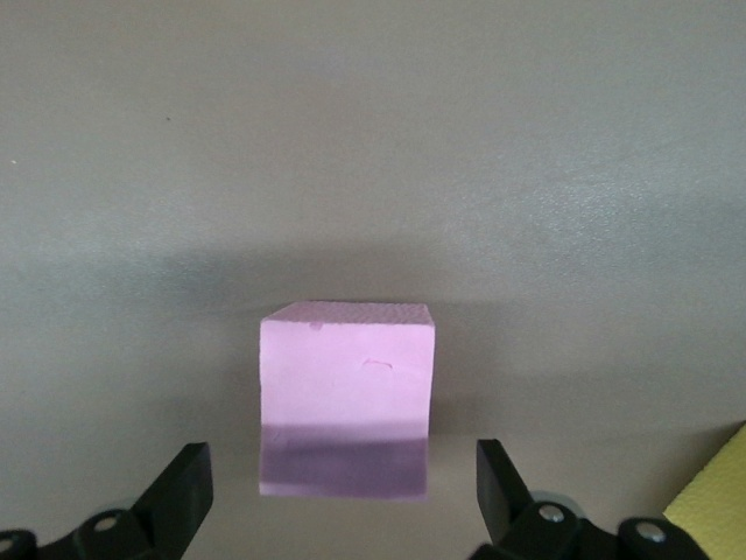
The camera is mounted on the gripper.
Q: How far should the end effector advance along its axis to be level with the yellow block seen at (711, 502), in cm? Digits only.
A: 2.3
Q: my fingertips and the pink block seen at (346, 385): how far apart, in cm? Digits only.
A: 2.6
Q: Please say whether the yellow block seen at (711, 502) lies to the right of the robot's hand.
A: yes
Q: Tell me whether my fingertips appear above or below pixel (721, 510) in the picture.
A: above
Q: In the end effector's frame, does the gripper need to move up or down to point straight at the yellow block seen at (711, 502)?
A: down
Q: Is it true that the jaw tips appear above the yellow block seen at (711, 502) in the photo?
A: yes
